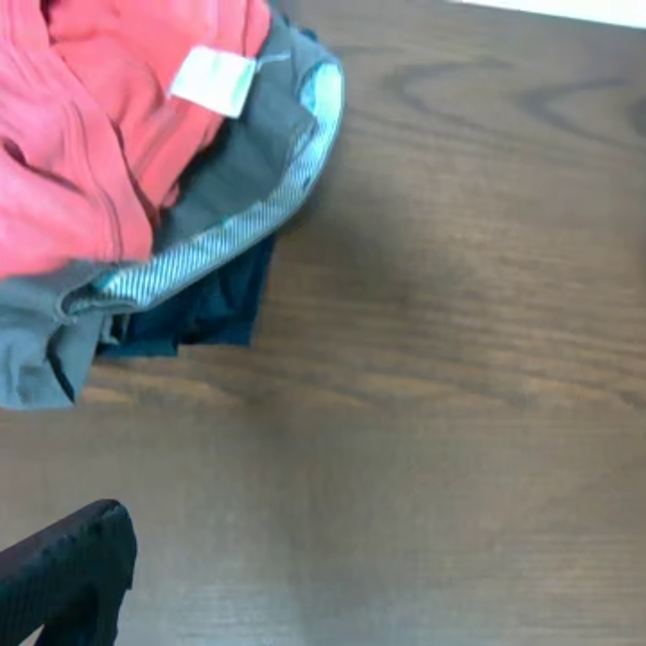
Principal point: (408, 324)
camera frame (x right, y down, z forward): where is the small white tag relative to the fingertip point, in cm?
(-9.5, -15.7, 19.1)
